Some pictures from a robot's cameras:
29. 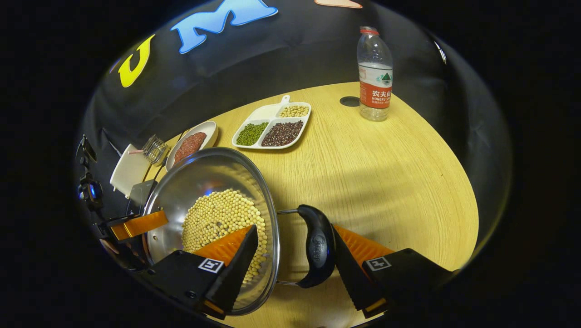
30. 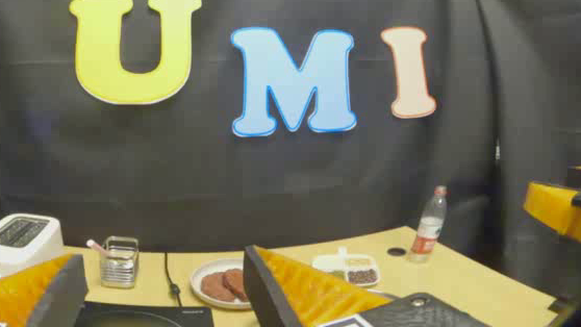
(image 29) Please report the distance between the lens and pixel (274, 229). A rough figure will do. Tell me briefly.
It's about 11 centimetres away.
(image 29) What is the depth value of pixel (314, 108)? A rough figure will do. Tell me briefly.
Close to 33 centimetres.
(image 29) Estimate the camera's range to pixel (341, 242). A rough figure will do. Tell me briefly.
About 10 centimetres from the camera.
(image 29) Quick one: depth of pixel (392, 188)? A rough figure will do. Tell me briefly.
16 centimetres or so.
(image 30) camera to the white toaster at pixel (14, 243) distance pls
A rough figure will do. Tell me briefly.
Its depth is about 44 centimetres.
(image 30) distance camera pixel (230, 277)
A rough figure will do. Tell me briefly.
Depth: 74 centimetres.
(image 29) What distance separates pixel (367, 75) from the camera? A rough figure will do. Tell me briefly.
17 centimetres or so.
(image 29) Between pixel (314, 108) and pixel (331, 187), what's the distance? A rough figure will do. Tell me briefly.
The distance is about 24 centimetres.
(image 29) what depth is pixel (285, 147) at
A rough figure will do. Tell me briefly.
Close to 24 centimetres.
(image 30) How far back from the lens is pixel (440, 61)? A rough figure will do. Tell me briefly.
Somewhere near 117 centimetres.
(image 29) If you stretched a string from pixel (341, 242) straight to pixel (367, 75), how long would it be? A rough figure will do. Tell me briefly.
Around 27 centimetres.
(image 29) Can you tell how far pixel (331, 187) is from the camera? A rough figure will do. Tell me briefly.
Depth: 19 centimetres.
